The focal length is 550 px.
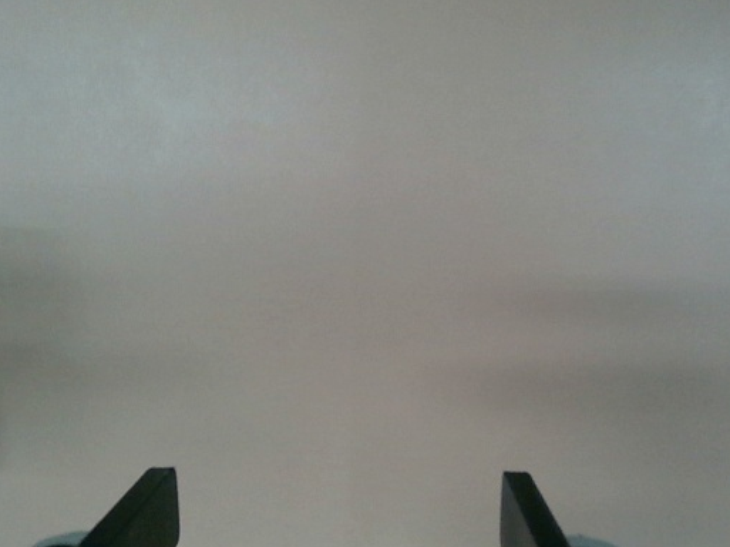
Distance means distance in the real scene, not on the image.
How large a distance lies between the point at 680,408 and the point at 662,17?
1.127 ft

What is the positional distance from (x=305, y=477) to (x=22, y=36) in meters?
0.472

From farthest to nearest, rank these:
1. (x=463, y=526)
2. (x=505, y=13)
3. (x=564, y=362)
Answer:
(x=463, y=526) → (x=564, y=362) → (x=505, y=13)

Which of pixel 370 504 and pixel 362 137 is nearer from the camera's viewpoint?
pixel 362 137

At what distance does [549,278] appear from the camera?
48.8 centimetres

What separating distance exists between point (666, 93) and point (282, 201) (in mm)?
341

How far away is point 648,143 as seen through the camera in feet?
1.521

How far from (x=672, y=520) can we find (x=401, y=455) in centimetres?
27.1

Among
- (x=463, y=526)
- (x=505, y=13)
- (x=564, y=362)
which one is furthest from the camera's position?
(x=463, y=526)

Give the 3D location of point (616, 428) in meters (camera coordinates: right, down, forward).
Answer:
(0.237, 0.145, 0.505)

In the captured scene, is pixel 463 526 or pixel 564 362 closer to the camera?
pixel 564 362

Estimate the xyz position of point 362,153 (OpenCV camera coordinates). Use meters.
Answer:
(-0.002, -0.104, 0.482)

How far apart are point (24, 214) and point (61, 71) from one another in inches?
5.22

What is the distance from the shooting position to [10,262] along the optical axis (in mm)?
519

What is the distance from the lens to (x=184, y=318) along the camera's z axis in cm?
51.7

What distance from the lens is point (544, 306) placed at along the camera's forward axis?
19.38 inches

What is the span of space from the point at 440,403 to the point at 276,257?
0.669 feet

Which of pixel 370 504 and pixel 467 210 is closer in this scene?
pixel 467 210

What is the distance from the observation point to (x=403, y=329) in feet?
1.656

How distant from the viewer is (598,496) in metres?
0.517

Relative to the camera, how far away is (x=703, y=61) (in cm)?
45.0

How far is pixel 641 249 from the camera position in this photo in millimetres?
478

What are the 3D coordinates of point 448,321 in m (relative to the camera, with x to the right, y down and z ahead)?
(0.077, 0.044, 0.500)
